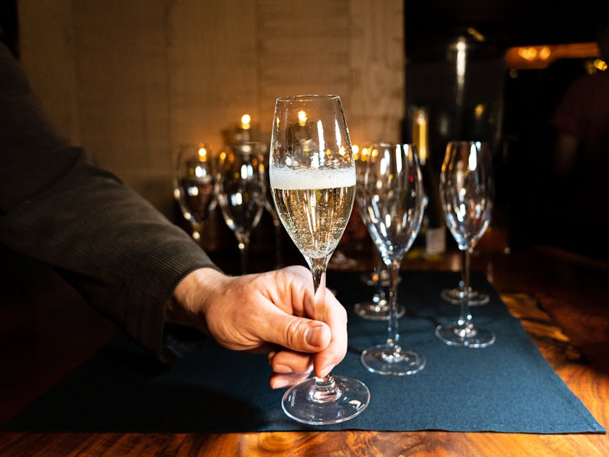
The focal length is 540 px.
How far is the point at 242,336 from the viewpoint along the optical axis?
0.64 m

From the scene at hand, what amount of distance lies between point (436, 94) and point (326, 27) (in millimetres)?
492

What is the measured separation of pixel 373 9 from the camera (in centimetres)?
198

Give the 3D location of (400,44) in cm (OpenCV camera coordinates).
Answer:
(36, -68, 200)

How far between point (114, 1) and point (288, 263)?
4.22 feet

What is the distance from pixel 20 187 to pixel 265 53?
134cm

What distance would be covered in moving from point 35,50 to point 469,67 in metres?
1.70

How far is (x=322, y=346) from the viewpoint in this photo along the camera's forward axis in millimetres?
586

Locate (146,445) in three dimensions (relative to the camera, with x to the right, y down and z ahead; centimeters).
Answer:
(-17, 23, 56)

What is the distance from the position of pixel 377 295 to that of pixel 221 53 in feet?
4.22

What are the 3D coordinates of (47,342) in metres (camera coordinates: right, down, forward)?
(-0.42, 0.19, 0.87)

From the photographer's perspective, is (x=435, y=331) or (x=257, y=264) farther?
(x=257, y=264)

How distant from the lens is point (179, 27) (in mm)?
2028

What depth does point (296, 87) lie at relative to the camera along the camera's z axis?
80.5 inches

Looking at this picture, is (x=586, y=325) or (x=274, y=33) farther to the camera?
(x=274, y=33)

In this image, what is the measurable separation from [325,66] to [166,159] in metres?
0.73

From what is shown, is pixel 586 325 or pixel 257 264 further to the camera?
pixel 257 264

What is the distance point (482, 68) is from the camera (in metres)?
2.04

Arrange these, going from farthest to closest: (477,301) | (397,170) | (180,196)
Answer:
(180,196), (477,301), (397,170)

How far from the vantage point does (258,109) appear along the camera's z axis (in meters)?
2.06

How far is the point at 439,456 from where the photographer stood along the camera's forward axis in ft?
1.73

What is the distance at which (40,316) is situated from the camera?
993 millimetres

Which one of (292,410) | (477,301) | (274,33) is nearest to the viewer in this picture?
(292,410)
